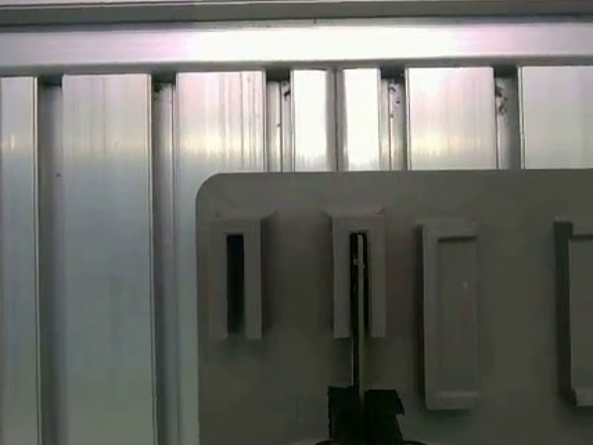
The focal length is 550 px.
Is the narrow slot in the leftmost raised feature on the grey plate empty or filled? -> It looks empty
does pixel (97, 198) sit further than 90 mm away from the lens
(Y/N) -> Y
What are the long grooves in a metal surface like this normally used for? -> Bolting or clamping things down
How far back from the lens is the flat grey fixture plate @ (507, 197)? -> 179 mm
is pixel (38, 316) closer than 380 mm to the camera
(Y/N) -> Y
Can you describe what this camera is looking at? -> A dark grey plate with a rounded corner sits on a shiny, silvery metal surface with long parallel grooves. The plate has a row of raised rectangular features, and at least two of them have narrow dark slots. A thin upright piece and some black parts are visible at the bottom of the view.
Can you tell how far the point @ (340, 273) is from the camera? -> 163 mm
